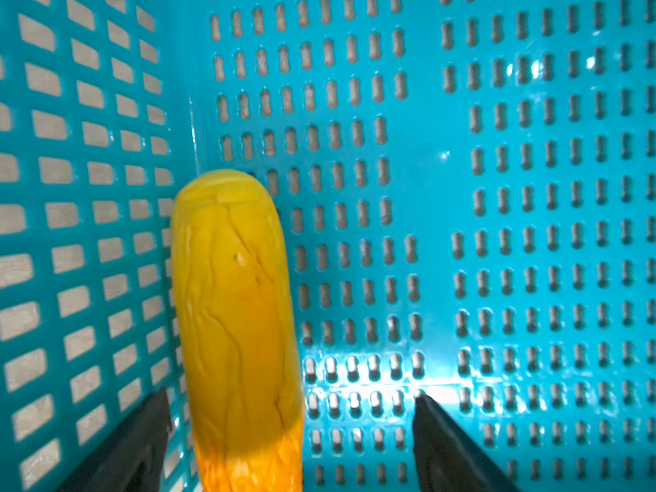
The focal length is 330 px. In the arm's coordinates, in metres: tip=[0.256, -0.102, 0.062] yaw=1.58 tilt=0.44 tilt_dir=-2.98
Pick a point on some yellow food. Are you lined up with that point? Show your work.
Yellow food: at (228, 243)
Spot straight below the gripper: (288, 404)
Gap right in the image ≈ -0.018 m
Gap up in the image ≈ 0.046 m
Image right, in the arm's axes = (cos(yaw), sin(yaw)) = (cos(1.58), sin(1.58)) = (-0.009, 1.000)
Image up, in the arm's axes = (-sin(yaw), cos(yaw)) = (-1.000, -0.009)
Move = gap right × image right + gap up × image up = -0.018 × (-0.009, 1.000) + 0.046 × (-1.000, -0.009) = (-0.046, -0.018) m
Target = tip + move = (0.256, -0.102) + (-0.046, -0.018) = (0.210, -0.120) m
Length of the move = √((-0.046)² + (-0.018)²) = 0.049 m
Lined up (within 0.02 m)? 0.049 ≥ 0.02, so no
